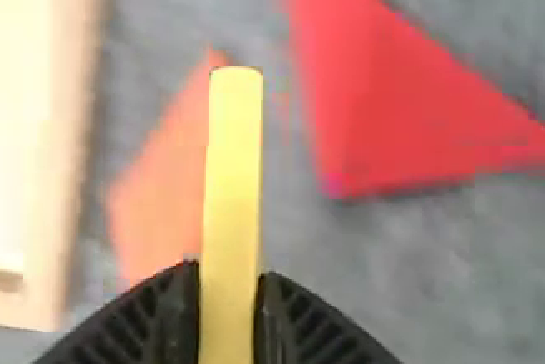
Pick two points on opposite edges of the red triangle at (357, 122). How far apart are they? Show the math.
True size ≈ 4.8 cm
Endpoints: (317, 176), (426, 33)
Size in pixels = √((426 − 317)² + (176 − 33)²) = 180 px
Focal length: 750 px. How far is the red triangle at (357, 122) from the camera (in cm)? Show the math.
Distance = focal length × true size ÷ size in pixels = 750 × 4.8 ÷ 180 = 20.0 cm
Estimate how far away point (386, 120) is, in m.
0.21
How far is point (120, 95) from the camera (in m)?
0.20
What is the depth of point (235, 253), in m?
0.13
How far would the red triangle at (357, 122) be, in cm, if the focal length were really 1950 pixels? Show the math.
Distance = focal length × true size ÷ size in pixels = 1950 × 4.8 ÷ 180 = 52.0 cm
